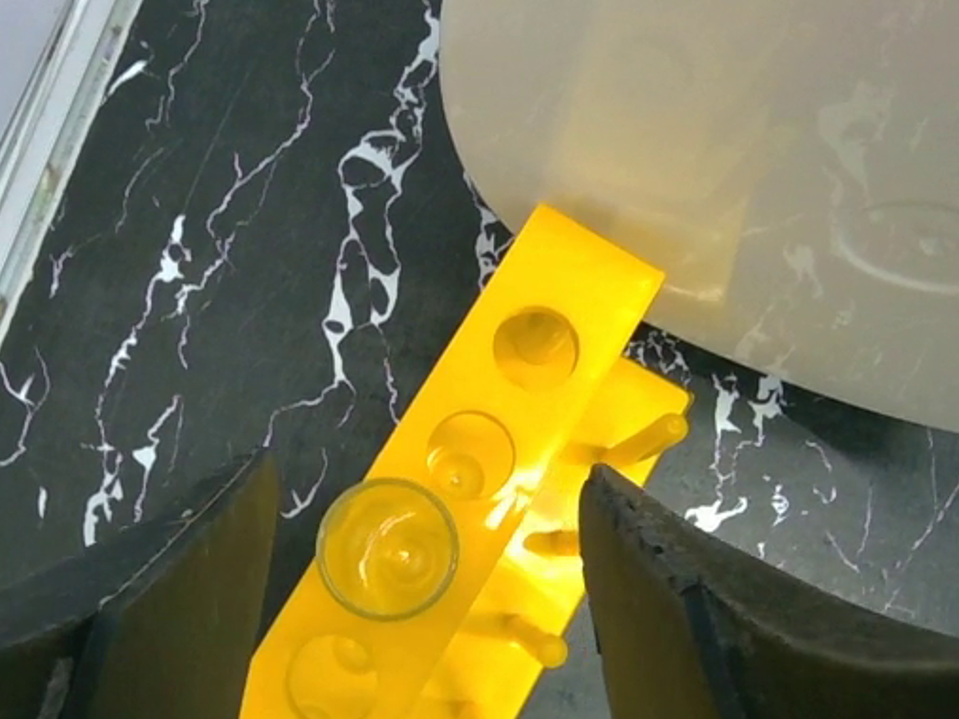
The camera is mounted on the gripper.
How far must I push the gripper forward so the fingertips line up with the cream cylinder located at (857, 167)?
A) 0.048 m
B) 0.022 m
A) 0.048 m
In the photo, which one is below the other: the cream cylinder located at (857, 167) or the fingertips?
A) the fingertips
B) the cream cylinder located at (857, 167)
A) the fingertips
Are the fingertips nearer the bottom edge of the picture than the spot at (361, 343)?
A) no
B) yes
B) yes
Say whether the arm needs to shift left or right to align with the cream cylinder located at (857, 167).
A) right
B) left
A) right
